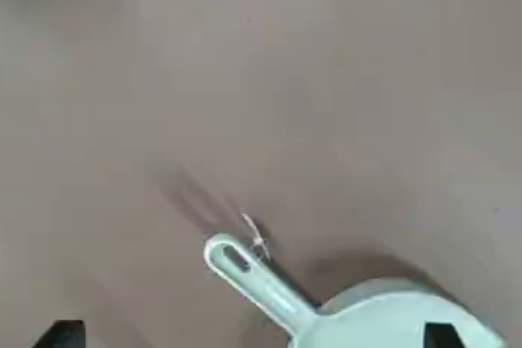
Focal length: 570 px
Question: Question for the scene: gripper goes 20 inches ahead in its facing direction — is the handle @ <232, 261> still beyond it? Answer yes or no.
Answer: No

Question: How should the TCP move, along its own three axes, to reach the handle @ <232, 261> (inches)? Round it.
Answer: left 2 / down 4 / forward 15

